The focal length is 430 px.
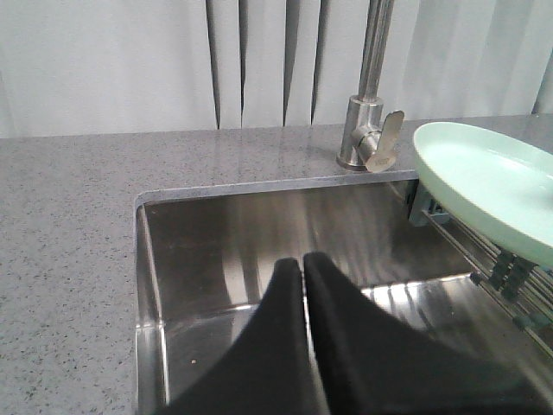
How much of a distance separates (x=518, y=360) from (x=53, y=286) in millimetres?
542

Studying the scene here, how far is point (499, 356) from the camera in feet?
1.785

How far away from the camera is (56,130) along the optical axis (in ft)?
1.947

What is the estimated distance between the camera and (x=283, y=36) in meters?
0.603

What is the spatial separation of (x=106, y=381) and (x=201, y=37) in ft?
1.460

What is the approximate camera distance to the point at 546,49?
28.12 inches

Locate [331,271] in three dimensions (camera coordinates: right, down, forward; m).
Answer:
(0.016, 0.021, 0.104)

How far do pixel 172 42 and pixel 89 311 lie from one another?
380 mm

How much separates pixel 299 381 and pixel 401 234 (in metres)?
0.587

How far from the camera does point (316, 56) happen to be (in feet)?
2.097

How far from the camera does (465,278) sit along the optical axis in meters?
0.633

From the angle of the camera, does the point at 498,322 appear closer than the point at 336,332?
No

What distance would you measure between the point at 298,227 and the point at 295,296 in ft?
1.546

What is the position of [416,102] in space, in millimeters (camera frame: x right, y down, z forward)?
(251, -142, 718)

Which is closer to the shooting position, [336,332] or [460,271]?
[336,332]

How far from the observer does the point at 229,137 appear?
0.627 m

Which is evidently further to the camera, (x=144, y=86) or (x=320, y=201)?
(x=144, y=86)

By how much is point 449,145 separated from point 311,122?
317 millimetres

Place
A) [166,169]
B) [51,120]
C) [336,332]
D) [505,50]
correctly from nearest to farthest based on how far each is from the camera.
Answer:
[336,332], [166,169], [51,120], [505,50]

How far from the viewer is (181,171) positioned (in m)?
0.531

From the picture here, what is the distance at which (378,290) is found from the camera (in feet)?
2.066

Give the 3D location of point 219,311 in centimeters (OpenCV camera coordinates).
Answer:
(-6.6, 16.9, 58.0)

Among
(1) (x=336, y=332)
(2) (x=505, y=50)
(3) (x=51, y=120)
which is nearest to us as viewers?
(1) (x=336, y=332)
